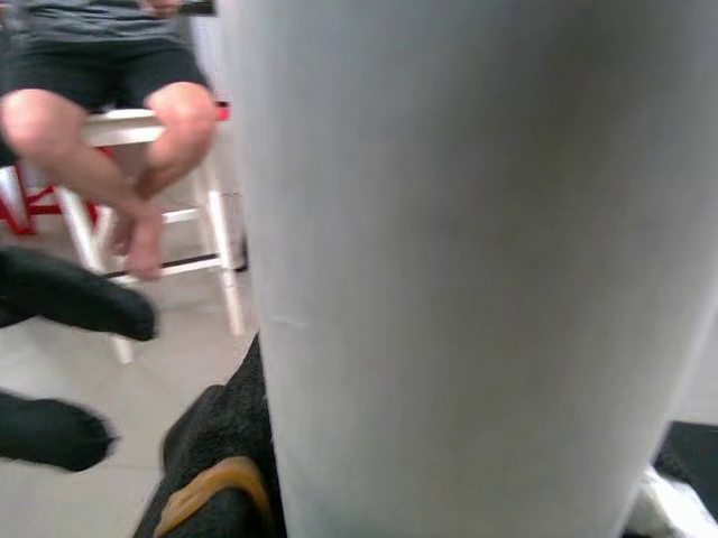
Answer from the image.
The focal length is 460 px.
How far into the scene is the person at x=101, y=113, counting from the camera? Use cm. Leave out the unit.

96.6

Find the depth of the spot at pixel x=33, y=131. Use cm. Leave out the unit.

83.8

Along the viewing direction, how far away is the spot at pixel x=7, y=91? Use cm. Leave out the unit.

85.2

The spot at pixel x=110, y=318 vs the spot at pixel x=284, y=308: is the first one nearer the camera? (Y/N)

N

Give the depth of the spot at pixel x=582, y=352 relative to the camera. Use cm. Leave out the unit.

5.0

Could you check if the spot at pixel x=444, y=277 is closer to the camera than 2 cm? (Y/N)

N

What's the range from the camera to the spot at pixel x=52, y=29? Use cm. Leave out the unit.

91.5

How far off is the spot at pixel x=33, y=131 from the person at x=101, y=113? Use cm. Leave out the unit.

15.8

